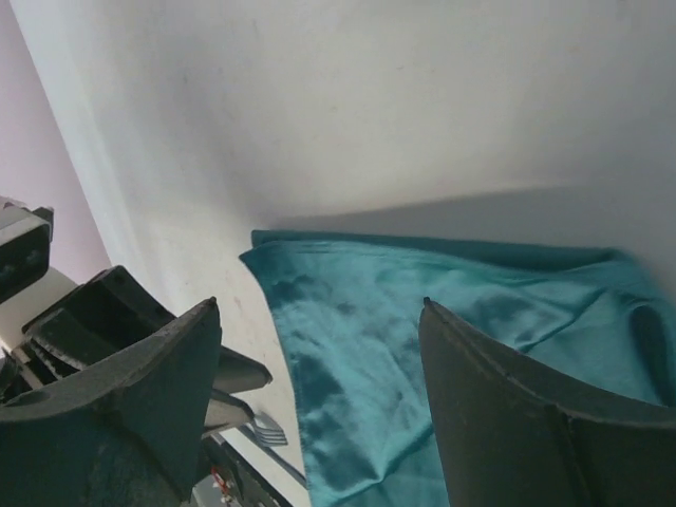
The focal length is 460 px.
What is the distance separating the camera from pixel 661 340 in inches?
5.65

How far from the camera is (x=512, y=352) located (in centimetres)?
10.0

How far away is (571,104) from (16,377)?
12.14 inches

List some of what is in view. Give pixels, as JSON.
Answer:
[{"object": "cloth", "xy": [463, 305]}]

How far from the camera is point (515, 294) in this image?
0.565 feet

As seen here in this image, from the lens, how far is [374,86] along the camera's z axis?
194mm

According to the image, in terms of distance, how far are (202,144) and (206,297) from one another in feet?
0.596

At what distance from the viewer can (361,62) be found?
194 millimetres

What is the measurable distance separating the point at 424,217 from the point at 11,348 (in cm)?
22.7

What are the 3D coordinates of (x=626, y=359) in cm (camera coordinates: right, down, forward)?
(9.5, 3.5, 15.1)

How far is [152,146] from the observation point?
417mm

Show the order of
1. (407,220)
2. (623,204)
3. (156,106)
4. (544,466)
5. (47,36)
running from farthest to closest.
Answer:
(47,36), (156,106), (407,220), (623,204), (544,466)

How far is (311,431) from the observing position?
328mm

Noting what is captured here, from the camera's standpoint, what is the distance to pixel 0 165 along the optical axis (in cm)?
72.4

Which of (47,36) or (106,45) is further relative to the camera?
(47,36)

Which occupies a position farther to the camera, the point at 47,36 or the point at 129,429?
the point at 47,36

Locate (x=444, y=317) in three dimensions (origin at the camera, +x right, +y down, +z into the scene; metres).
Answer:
(0.029, 0.017, 0.125)

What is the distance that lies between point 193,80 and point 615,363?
295mm
